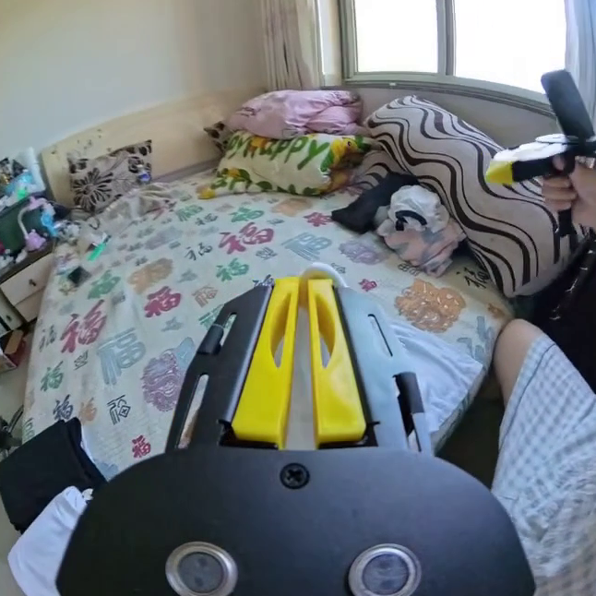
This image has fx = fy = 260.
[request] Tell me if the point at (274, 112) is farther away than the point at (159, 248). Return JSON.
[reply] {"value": true}
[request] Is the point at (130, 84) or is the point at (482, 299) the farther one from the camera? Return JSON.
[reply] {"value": "point at (130, 84)"}
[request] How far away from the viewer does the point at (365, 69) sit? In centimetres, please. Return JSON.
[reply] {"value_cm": 176}
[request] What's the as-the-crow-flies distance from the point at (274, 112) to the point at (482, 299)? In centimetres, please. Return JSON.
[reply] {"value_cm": 184}
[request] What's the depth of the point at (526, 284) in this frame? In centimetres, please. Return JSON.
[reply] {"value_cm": 72}
